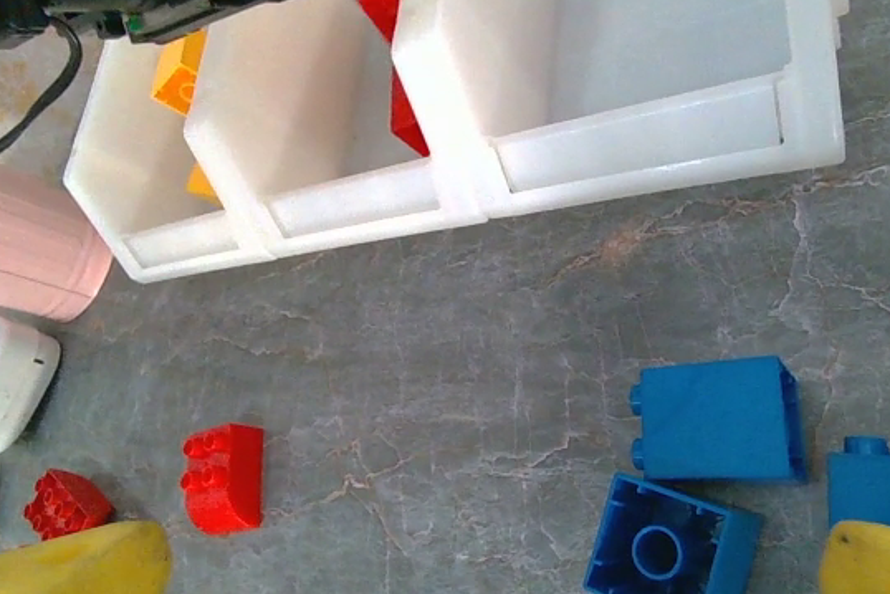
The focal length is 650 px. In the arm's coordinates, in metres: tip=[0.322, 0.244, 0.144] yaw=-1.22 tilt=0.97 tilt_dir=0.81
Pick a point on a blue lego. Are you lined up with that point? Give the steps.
Blue lego: at (674, 555)
Where the gripper would land if it went straight down: (689, 558)
Offset right in the picture: about -0.006 m
Offset up in the picture: about 0.001 m
Picture right, in the arm's axes = (cos(yaw), sin(yaw)) = (cos(-1.22), sin(-1.22)) = (0.344, -0.939)
Picture up, in the arm's axes = (-sin(yaw), cos(yaw)) = (0.939, 0.344)
Move = offset right * picture right + offset up * picture up = -0.006 * (0.344, -0.939) + 0.001 * (0.939, 0.344) = (-0.001, 0.006) m
Target = tip + move = (0.322, 0.244) + (-0.001, 0.006) = (0.321, 0.250) m
Length of the move = sqrt((-0.001)^2 + 0.006^2) = 0.006 m
Lined up (within 0.02 m)? 0.006 < 0.02, so yes
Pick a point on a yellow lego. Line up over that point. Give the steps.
Yellow lego: at (181, 58)
Where the gripper would land if it went straight down: (689, 558)
Offset right in the picture: about -0.238 m
Offset up in the picture: about 0.257 m
Picture right, in the arm's axes = (cos(yaw), sin(yaw)) = (cos(-1.22), sin(-1.22)) = (0.344, -0.939)
Picture up, in the arm's axes = (-sin(yaw), cos(yaw)) = (0.939, 0.344)
Move = offset right * picture right + offset up * picture up = -0.238 * (0.344, -0.939) + 0.257 * (0.939, 0.344) = (0.159, 0.312) m
Target = tip + move = (0.322, 0.244) + (0.159, 0.312) = (0.481, 0.556) m
Length of the move = sqrt(0.159^2 + 0.312^2) = 0.350 m
Already lined up (within 0.02 m)? 0.350 >= 0.02, so no
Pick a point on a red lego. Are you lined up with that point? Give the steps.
Red lego: at (225, 455)
Where the gripper would land if it went straight down: (689, 558)
Offset right in the picture: about -0.216 m
Offset up in the picture: about 0.047 m
Picture right, in the arm's axes = (cos(yaw), sin(yaw)) = (cos(-1.22), sin(-1.22)) = (0.344, -0.939)
Picture up, in the arm's axes = (-sin(yaw), cos(yaw)) = (0.939, 0.344)
Move = offset right * picture right + offset up * picture up = -0.216 * (0.344, -0.939) + 0.047 * (0.939, 0.344) = (-0.030, 0.219) m
Target = tip + move = (0.322, 0.244) + (-0.030, 0.219) = (0.292, 0.463) m
Length of the move = sqrt((-0.030)^2 + 0.219^2) = 0.221 m
Lined up (within 0.02 m)? 0.221 >= 0.02, so no
